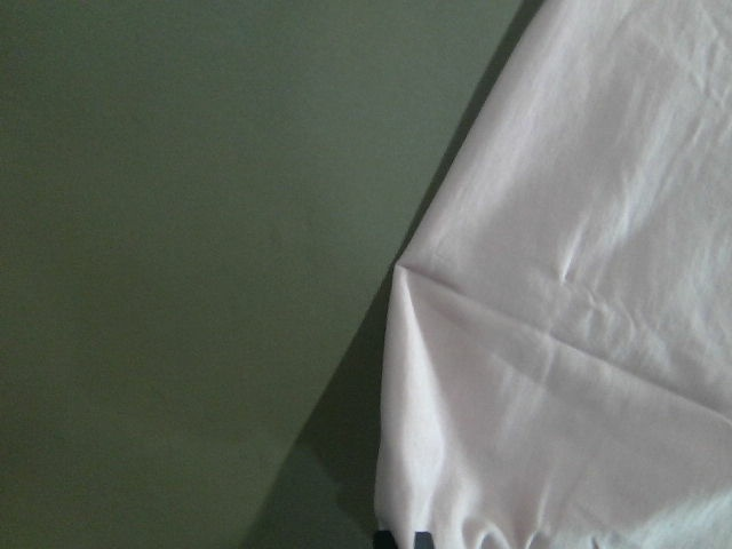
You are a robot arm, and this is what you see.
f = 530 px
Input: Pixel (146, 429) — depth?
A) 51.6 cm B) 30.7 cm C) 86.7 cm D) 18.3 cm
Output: D
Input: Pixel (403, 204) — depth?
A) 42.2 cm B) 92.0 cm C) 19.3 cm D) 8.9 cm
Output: C
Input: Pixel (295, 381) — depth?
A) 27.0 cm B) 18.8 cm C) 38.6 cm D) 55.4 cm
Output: B
